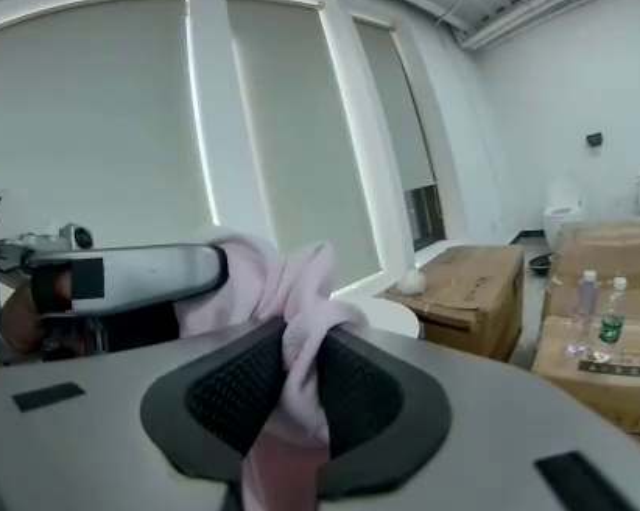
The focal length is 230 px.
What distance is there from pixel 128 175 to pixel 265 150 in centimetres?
71.3

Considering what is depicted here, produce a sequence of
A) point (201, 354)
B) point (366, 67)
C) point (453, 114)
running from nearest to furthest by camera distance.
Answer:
1. point (201, 354)
2. point (366, 67)
3. point (453, 114)

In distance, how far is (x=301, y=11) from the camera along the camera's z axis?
1.152 metres

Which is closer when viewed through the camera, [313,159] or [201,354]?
[201,354]

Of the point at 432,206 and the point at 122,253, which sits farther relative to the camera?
the point at 432,206

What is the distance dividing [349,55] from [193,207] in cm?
141.6

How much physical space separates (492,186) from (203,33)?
9.266 feet

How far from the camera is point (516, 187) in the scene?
2416 millimetres

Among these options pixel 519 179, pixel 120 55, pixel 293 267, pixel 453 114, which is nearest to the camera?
pixel 293 267

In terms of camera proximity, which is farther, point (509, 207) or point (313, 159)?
point (509, 207)

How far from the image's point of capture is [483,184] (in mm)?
2000

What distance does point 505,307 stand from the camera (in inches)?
32.73

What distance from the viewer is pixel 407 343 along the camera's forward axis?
8.5 cm

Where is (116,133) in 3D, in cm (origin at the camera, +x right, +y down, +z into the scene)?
(-98.1, -54.1, 79.1)

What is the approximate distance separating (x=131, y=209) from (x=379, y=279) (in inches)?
58.80

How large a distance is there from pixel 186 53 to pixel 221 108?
1.607ft

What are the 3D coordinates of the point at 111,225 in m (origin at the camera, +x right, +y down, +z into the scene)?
(-0.949, -0.097, 0.847)

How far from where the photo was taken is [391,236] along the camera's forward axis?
4.932 ft

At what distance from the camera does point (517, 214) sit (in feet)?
8.218

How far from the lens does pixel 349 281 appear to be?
1527 millimetres

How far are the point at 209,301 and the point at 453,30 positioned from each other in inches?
144.75

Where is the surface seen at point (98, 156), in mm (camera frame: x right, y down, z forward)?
(-1036, -413, 768)

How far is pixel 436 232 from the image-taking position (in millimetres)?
2084
